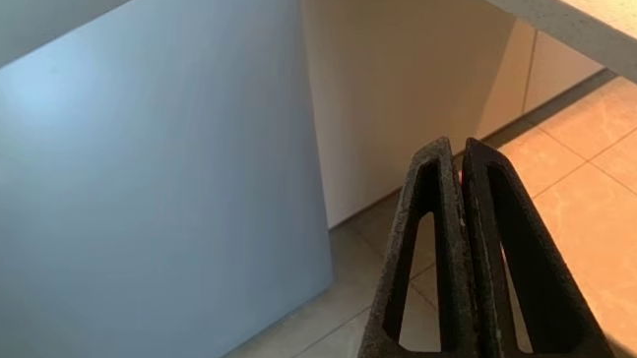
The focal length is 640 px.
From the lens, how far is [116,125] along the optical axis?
842 mm

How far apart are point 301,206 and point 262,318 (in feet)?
0.858

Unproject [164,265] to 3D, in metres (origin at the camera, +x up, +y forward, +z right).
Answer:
(-0.131, 1.027, -0.234)

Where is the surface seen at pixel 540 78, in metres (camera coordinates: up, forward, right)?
(0.246, 1.494, 0.531)

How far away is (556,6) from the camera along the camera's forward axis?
22.05 inches

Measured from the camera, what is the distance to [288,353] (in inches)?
50.04

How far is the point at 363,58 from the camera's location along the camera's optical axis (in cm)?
111.5

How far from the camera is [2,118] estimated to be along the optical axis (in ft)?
2.492

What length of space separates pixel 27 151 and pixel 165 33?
21.2cm

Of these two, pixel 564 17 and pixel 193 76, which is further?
pixel 193 76

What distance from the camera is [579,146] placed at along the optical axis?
61.96 inches

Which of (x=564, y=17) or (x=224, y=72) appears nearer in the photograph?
(x=564, y=17)

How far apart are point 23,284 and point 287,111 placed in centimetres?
42.8

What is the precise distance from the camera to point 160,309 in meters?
1.077

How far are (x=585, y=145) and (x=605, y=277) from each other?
0.412 meters

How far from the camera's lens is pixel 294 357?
1263 millimetres

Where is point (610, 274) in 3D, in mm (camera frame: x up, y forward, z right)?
(-204, 1305, 621)

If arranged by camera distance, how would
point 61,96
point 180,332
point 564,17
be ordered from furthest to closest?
point 180,332, point 61,96, point 564,17

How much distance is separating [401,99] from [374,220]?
331 mm

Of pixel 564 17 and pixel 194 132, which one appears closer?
pixel 564 17

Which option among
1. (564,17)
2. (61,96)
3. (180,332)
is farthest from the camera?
(180,332)

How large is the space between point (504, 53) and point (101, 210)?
0.883m

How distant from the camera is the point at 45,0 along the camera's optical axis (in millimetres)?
716
